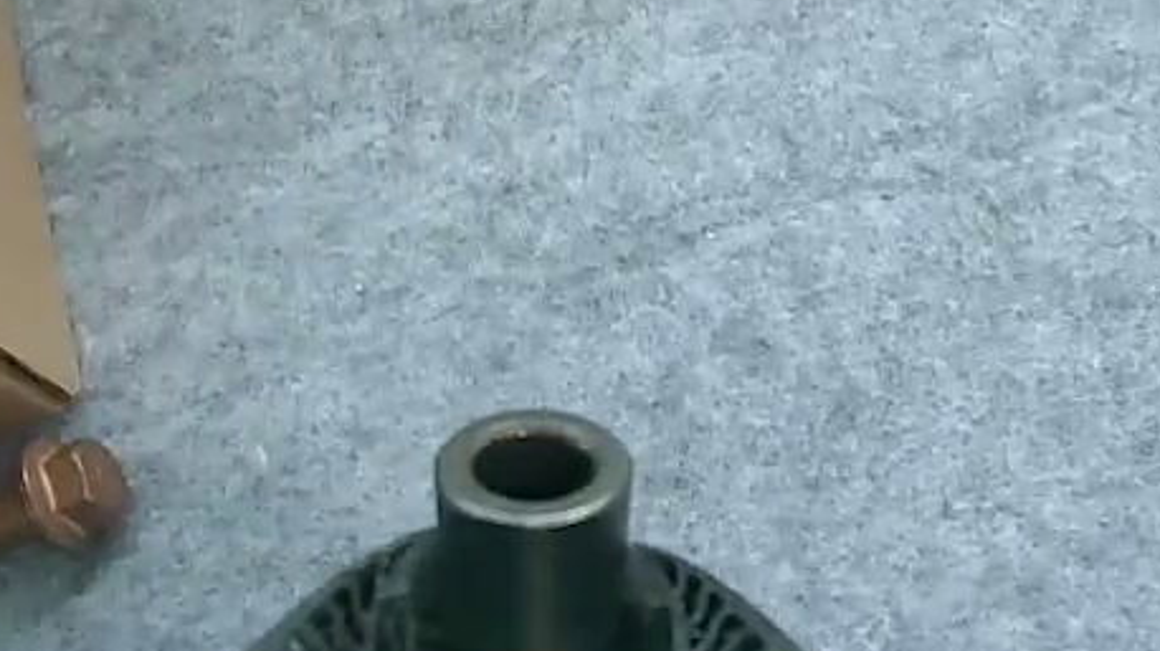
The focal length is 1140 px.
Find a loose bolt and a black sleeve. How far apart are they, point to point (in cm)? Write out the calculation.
Loose bolt: at (62, 492), depth ≈ 18.9 cm
Black sleeve: at (528, 621), depth ≈ 10.9 cm
Difference in the image plane ≈ 8.6 cm
Depth difference = 18.9 - 10.9 = 8.0 cm
Straight-line distance = √(difference in the image plane² + depth difference²) = √(8.6² + 8.0²) = 11.7 cm
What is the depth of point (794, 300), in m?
0.204
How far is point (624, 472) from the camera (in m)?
0.111
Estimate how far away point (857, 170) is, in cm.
21.3
